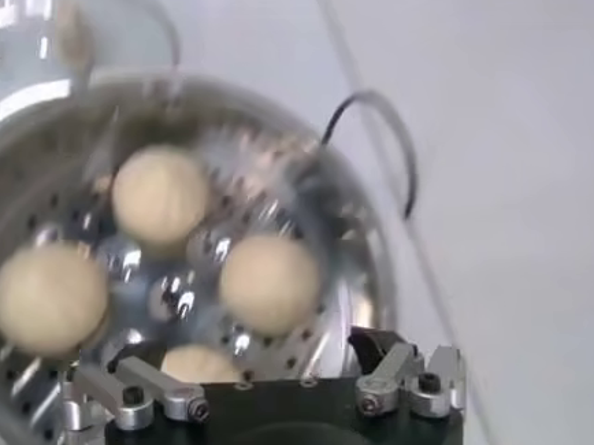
> I'm curious how wide the baozi is. (Unit: inches)
2.8 inches
> Please tell me the depth of the baozi as seen from the camera. (Unit: inches)
13.0 inches
